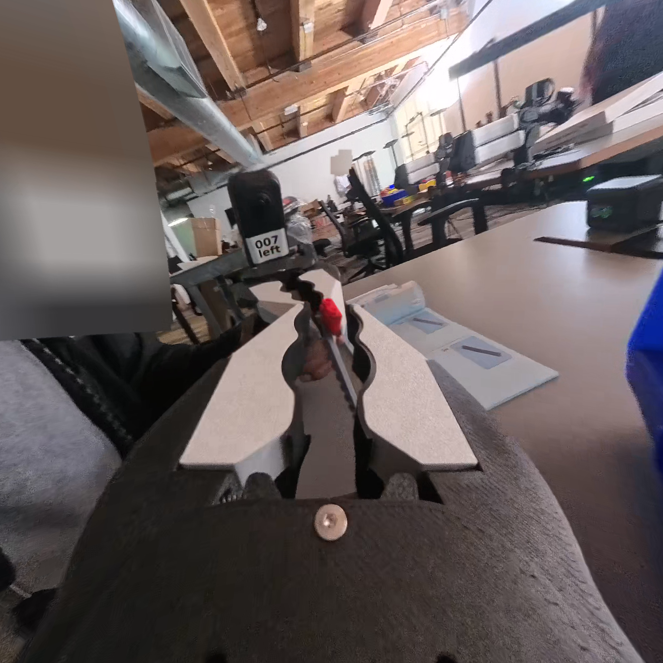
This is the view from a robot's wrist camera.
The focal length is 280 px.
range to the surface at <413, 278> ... 52.4 cm.
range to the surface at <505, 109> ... 327.3 cm.
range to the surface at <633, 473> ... 15.0 cm.
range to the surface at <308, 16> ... 355.8 cm.
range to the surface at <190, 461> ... 6.4 cm.
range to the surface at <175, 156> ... 493.3 cm.
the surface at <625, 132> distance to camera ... 101.4 cm.
